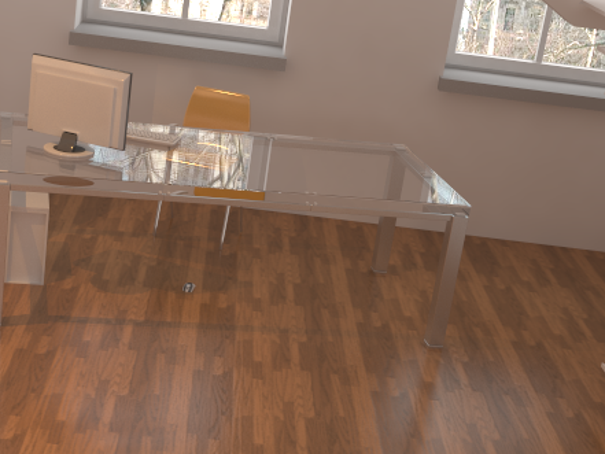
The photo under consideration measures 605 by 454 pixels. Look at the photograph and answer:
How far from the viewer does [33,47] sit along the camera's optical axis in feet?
24.5

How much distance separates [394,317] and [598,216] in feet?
7.15

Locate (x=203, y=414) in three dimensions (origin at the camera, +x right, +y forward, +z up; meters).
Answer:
(-0.41, 5.03, -0.78)

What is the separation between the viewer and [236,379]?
540 cm

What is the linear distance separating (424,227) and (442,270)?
200 centimetres

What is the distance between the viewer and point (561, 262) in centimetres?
769

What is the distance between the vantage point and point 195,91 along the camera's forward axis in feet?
23.5

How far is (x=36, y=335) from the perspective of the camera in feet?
18.1

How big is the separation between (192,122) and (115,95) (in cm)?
156

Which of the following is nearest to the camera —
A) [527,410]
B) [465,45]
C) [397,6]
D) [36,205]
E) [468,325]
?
[527,410]

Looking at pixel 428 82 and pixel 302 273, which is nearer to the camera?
pixel 302 273

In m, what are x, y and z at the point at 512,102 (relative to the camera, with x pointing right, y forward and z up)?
(1.30, 7.70, 0.77)

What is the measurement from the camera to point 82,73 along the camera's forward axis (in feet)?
18.6

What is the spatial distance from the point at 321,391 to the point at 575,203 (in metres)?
3.14

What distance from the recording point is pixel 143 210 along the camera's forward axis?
24.6 feet

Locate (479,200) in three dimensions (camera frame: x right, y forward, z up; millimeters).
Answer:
(1128, 7895, 165)

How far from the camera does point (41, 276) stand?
6.10m

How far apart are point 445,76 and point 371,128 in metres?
0.55

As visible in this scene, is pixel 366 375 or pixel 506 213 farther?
pixel 506 213

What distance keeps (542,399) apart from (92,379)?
2.07 metres

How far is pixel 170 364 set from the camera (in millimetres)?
5449

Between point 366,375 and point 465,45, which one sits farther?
point 465,45

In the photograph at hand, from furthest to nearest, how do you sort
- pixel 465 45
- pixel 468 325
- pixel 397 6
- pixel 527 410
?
pixel 465 45, pixel 397 6, pixel 468 325, pixel 527 410
